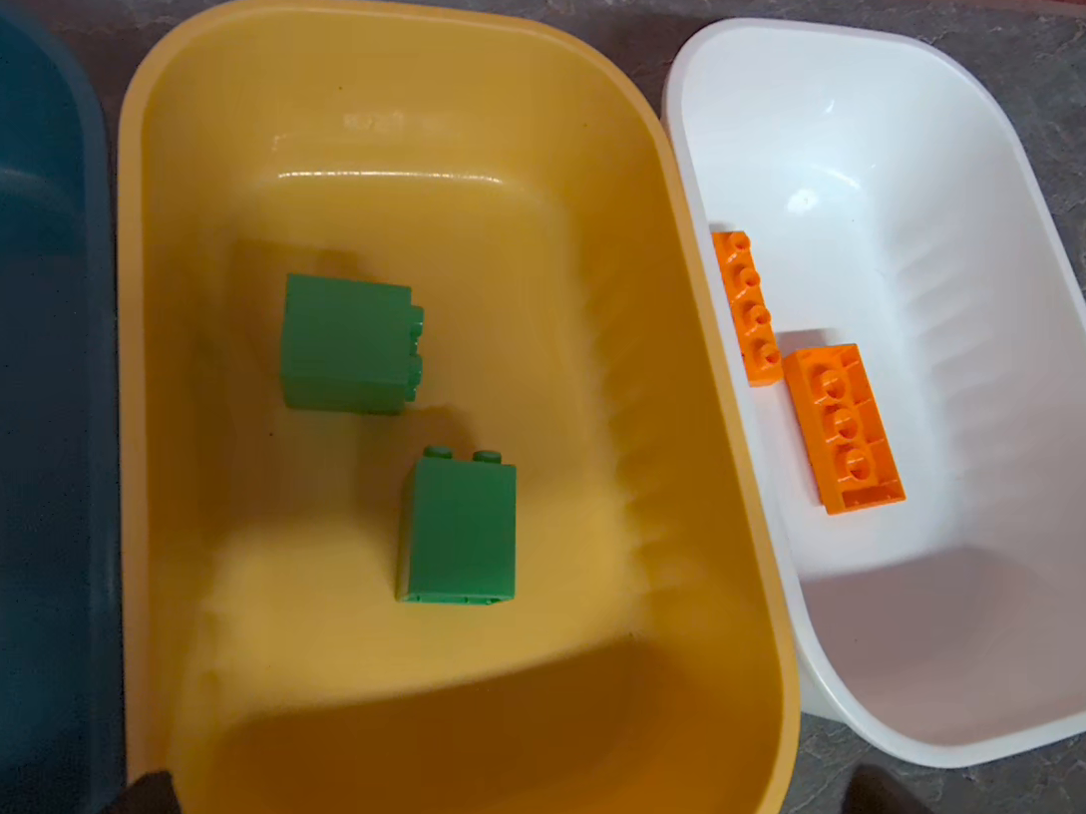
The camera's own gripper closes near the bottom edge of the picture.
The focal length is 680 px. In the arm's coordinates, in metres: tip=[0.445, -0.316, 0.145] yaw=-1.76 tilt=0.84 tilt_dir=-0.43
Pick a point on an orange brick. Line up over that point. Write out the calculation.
Orange brick: at (832, 396)
Going straight down, the gripper lands at: (396, 742)
Gap right in the image: about 0.173 m
Gap up in the image: about 0.121 m
Image right, in the arm's axes = (cos(yaw), sin(yaw)) = (cos(-1.76), sin(-1.76)) = (-0.188, -0.982)
Image up, in the arm's axes = (-sin(yaw), cos(yaw)) = (0.982, -0.188)
Move = gap right * image right + gap up * image up = 0.173 * (-0.188, -0.982) + 0.121 * (0.982, -0.188) = (0.086, -0.193) m
Target = tip + move = (0.445, -0.316) + (0.086, -0.193) = (0.531, -0.509) m
Distance to move = sqrt(0.086^2 + (-0.193)^2) = 0.211 m
Lined up already (within 0.02 m)? 0.211 >= 0.02, so no
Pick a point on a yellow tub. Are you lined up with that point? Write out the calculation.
Yellow tub: at (467, 787)
Going straight down, the gripper lands at: (396, 742)
Gap right in the image: about 0.023 m
Gap up in the image: about -0.013 m
Image right, in the arm's axes = (cos(yaw), sin(yaw)) = (cos(-1.76), sin(-1.76)) = (-0.188, -0.982)
Image up, in the arm's axes = (-sin(yaw), cos(yaw)) = (0.982, -0.188)
Move = gap right * image right + gap up * image up = 0.023 * (-0.188, -0.982) + (-0.013) * (0.982, -0.188) = (-0.017, -0.020) m
Target = tip + move = (0.445, -0.316) + (-0.017, -0.020) = (0.428, -0.336) m
Distance to move = sqrt((-0.017)^2 + (-0.020)^2) = 0.026 m
Lined up (within 0.02 m)? 0.026 >= 0.02, so no
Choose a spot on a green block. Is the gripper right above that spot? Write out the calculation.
Green block: at (353, 325)
Going straight down, the gripper lands at: (396, 742)
Gap right in the image: about -0.024 m
Gap up in the image: about 0.114 m
Image right, in the arm's axes = (cos(yaw), sin(yaw)) = (cos(-1.76), sin(-1.76)) = (-0.188, -0.982)
Image up, in the arm's axes = (-sin(yaw), cos(yaw)) = (0.982, -0.188)
Move = gap right * image right + gap up * image up = -0.024 * (-0.188, -0.982) + 0.114 * (0.982, -0.188) = (0.116, 0.002) m
Target = tip + move = (0.445, -0.316) + (0.116, 0.002) = (0.561, -0.314) m
Distance to move = sqrt(0.116^2 + 0.002^2) = 0.116 m
Lined up (within 0.02 m)? 0.116 >= 0.02, so no
